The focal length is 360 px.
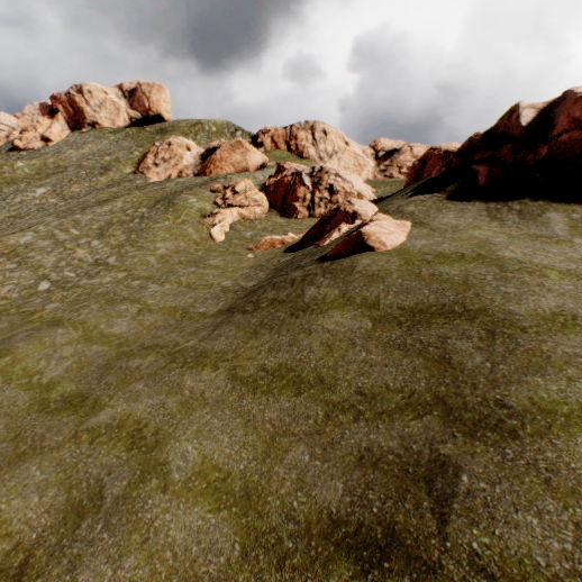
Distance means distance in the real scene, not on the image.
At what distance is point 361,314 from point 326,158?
59046 mm

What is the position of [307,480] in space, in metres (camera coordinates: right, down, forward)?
(0.31, 3.87, 7.72)

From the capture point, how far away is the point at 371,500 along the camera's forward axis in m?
6.88

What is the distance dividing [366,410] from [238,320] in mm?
6435

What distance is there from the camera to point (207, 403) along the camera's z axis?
10213 mm

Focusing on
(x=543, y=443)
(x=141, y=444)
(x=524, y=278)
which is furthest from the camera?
(x=524, y=278)

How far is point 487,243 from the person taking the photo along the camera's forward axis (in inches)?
551

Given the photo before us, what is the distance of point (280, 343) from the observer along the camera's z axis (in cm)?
1173

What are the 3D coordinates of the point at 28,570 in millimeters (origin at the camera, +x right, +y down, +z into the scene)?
(-5043, 5325, 6970)

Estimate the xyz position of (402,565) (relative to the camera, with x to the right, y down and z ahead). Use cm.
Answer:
(164, 406, 575)

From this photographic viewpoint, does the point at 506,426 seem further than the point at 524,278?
No

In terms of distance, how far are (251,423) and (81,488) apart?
13.5 ft

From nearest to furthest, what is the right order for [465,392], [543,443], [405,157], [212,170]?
1. [543,443]
2. [465,392]
3. [212,170]
4. [405,157]

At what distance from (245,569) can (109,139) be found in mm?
81386

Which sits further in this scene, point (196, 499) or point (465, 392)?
point (465, 392)

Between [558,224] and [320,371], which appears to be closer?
[320,371]

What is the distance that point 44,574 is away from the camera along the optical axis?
6.84 meters

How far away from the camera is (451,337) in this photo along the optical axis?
394 inches

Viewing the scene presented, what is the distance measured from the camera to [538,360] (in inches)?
337

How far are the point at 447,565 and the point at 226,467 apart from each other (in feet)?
15.2

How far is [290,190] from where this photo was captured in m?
37.9

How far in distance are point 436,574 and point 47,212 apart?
47131mm

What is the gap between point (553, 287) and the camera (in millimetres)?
10980
